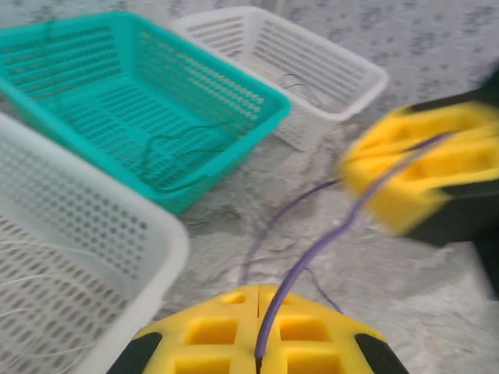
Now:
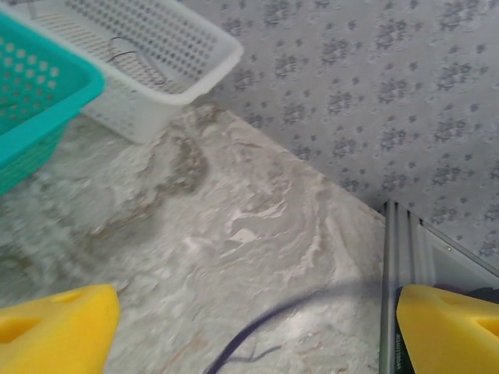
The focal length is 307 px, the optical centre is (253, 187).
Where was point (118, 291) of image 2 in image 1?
[288, 245]
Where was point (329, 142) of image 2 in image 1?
hidden
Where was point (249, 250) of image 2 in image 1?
[385, 238]
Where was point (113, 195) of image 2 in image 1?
[285, 184]
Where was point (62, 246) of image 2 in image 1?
[257, 211]
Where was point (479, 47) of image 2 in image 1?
out of view
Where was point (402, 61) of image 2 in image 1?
out of view
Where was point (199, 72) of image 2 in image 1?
[349, 97]
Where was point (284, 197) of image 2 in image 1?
hidden
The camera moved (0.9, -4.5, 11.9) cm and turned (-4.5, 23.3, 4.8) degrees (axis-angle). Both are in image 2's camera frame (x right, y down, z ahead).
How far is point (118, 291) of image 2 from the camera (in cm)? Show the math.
Match in image 1: (288, 245)
Lens distortion: small
With the camera's turn undone = (288, 245) rotated by (4.5, -23.3, -4.8) degrees = (165, 224)
Parallax in y = 224 − 291 = -67 px
Pixels from centre = 224 − 187 = 37 px
Depth = (focal length × move down − pixels from centre × move ahead) ÷ parallax = (307 × (-4.5) − 37 × 11.9) ÷ (-67) = (-1381.5 − 440.3) ÷ (-67) = -1821.8 ÷ (-67) = 27.2 cm
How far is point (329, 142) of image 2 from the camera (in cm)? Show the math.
Match in image 1: hidden, so can't triangulate
Depth by eye ≈ 58.8 cm
